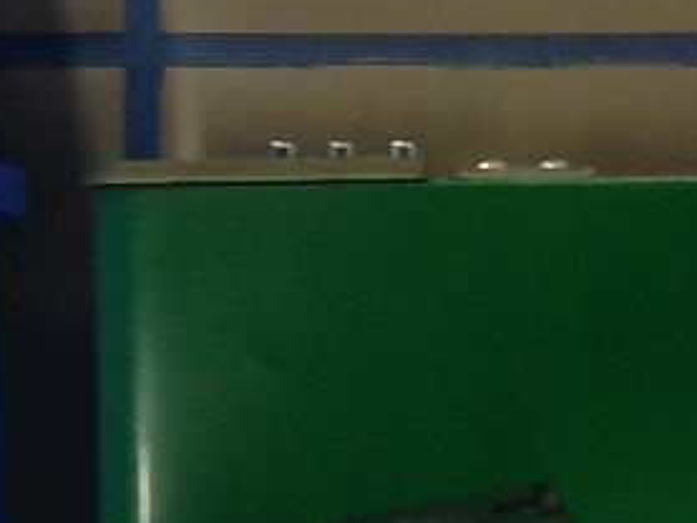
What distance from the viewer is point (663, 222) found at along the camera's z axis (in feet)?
0.89

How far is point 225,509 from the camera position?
0.27 meters

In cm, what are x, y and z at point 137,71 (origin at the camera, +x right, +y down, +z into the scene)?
(-6.1, -5.4, 34.8)

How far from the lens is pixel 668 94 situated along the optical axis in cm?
34.4

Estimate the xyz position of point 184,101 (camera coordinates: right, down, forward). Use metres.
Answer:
(-0.047, -0.046, 0.348)

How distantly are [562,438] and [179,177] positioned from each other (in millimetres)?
108

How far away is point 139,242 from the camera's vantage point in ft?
0.90

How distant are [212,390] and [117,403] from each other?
0.075ft

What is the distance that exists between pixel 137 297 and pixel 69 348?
78 millimetres

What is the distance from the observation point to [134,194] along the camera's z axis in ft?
0.91

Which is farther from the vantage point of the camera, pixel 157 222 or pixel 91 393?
pixel 91 393

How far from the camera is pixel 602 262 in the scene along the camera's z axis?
0.27 meters

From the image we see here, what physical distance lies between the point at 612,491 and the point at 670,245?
0.06m

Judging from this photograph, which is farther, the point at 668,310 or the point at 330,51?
the point at 330,51

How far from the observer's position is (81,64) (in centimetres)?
34.9

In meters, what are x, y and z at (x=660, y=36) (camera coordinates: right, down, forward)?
(0.091, -0.065, 0.345)

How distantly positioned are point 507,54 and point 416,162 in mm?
84

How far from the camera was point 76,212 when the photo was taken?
0.35 m

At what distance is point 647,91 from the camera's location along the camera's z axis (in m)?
0.34
